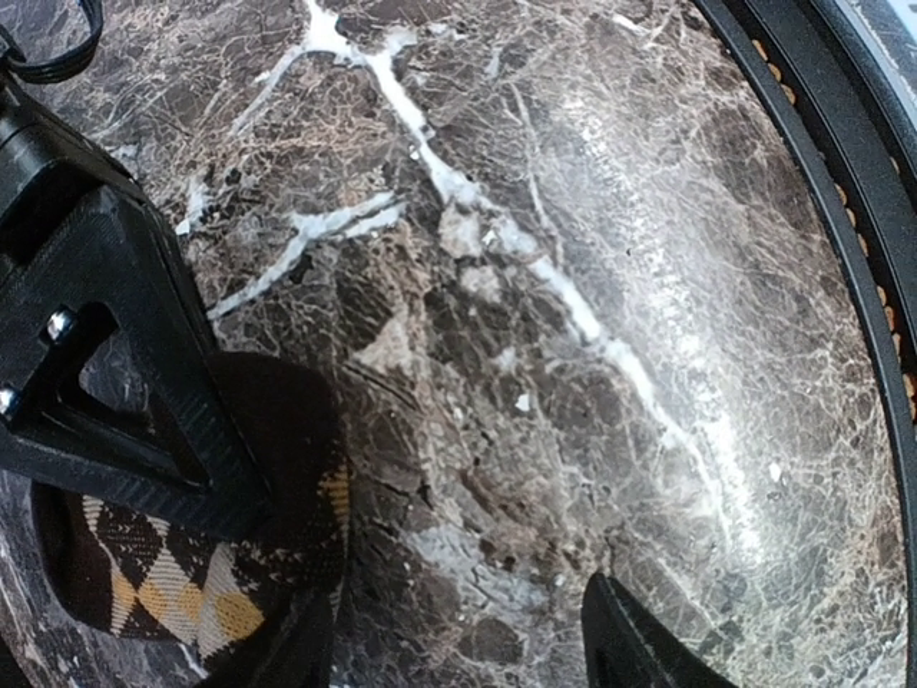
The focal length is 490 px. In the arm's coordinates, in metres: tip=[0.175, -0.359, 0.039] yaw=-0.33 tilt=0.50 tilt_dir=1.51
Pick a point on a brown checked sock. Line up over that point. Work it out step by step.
Brown checked sock: pixel (132, 574)
Going straight down, the gripper lands at: (473, 562)
Offset right in the image ≈ -0.109 m
Offset up in the image ≈ -0.015 m
Image right, in the arm's axes = (cos(yaw), sin(yaw)) = (cos(-0.33), sin(-0.33)) = (0.946, -0.324)
Image up, in the arm's axes = (-sin(yaw), cos(yaw)) = (0.324, 0.946)
Move = offset right × image right + offset up × image up = -0.109 × (0.946, -0.324) + (-0.015) × (0.324, 0.946) = (-0.108, 0.021) m
Goal = tip + move = (0.175, -0.359) + (-0.108, 0.021) = (0.067, -0.338) m
Distance to move = √((-0.108)² + 0.021²) = 0.110 m
Lined up to begin with (within 0.02 m)? 0.110 ≥ 0.02, so no
